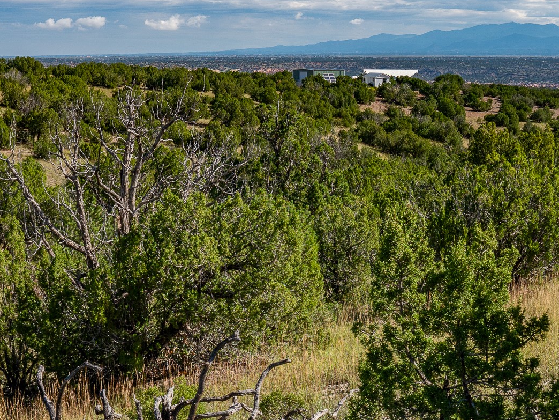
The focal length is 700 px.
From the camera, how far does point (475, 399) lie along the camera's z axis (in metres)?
3.25

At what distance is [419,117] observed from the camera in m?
35.0

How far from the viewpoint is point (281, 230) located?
7.99 metres

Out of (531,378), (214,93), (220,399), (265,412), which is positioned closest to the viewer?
(531,378)

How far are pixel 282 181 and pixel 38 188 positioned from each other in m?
5.86

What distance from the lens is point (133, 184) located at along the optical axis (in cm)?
892

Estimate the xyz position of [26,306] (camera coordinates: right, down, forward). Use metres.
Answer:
(-2.63, 1.00, 7.49)

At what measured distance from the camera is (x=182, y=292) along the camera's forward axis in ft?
24.3

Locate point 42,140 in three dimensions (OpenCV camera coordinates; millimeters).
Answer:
(-7978, -2324, 24348)

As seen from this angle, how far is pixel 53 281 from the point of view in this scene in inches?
304

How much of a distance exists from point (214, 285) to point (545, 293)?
4.26 metres

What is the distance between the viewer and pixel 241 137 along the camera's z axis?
25709mm

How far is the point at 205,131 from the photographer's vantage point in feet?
80.5

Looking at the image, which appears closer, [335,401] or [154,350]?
[335,401]

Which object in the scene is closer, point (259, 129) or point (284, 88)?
point (259, 129)

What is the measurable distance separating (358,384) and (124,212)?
4163 millimetres

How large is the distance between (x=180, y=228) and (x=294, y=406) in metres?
3.05

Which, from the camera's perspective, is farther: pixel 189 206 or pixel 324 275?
pixel 324 275

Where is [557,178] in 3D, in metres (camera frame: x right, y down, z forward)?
(4.77, -0.54, 11.65)

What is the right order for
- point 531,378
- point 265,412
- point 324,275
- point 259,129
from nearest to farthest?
point 531,378
point 265,412
point 324,275
point 259,129

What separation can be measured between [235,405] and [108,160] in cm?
1179

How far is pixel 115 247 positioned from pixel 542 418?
5.90 m

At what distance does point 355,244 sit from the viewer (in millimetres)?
11316
